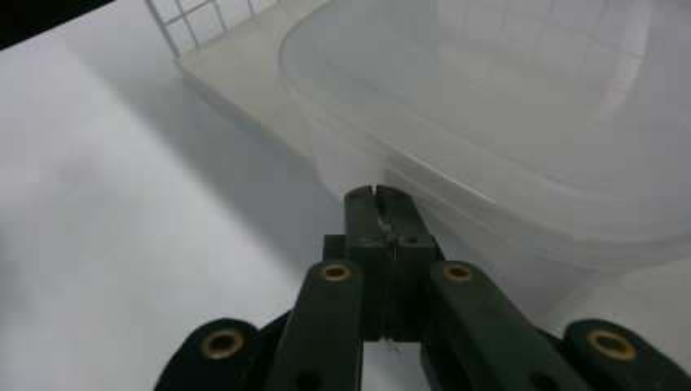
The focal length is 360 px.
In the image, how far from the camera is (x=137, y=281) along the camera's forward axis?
0.16 meters

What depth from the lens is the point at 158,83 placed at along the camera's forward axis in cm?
25.3

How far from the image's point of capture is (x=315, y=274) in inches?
2.79

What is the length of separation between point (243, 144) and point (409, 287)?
157 mm

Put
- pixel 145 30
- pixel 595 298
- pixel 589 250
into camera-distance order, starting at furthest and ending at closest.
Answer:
pixel 145 30 → pixel 595 298 → pixel 589 250

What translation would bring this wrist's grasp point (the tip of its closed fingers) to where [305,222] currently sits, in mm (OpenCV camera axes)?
(-28, 7, 60)

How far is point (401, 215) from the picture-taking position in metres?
0.09

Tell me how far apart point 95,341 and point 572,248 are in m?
0.18

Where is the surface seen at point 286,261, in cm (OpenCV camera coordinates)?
(-2.7, 3.0, 16.1)

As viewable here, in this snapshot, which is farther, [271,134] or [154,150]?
[154,150]

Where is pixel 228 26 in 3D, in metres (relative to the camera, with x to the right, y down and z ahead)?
(-0.095, -0.138, 0.289)

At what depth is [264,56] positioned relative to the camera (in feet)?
0.76

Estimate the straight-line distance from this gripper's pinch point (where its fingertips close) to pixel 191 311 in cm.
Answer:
9.5

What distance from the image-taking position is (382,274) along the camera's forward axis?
79 mm

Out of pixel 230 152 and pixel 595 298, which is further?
pixel 230 152

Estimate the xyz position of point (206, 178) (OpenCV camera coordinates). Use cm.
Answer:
(-7.7, -0.9, 19.5)

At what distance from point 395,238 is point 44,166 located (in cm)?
23.7

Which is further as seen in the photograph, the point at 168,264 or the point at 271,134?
the point at 271,134

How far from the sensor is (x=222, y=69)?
0.23 m

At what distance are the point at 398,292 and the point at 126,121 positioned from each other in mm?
229

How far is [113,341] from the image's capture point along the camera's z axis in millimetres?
148

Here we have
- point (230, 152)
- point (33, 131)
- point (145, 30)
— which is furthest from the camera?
point (145, 30)

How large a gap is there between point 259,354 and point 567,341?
0.161 ft

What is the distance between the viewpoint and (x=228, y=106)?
211mm

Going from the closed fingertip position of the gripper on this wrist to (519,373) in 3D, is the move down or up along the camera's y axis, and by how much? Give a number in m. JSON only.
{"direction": "down", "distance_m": 0.017}

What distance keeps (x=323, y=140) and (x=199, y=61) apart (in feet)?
0.49

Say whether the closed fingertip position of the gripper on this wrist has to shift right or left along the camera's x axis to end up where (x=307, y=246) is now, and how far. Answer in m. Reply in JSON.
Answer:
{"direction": "left", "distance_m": 0.026}
